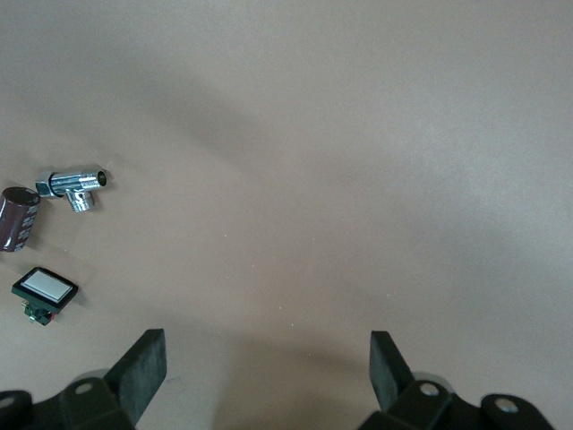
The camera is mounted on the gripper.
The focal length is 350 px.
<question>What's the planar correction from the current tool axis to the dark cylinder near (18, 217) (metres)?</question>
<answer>Left: 0.248 metres / up: 0.049 metres</answer>
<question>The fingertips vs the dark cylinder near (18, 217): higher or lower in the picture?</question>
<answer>Lower</answer>
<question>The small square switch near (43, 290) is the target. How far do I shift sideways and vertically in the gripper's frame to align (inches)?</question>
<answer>Left: 9.7 inches / down: 1.2 inches</answer>
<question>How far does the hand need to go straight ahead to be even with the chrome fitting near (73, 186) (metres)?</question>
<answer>0.160 metres</answer>
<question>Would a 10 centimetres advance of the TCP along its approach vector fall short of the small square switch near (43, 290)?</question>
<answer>Yes</answer>
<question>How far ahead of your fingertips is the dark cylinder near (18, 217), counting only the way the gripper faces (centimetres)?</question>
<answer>16.7 centimetres</answer>
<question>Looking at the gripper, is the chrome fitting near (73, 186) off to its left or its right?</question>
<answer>Left</answer>
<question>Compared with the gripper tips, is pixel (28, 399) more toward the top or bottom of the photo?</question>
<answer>Bottom</answer>
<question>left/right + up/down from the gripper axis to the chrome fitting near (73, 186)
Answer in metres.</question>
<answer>Left: 0.188 metres / up: 0.078 metres</answer>
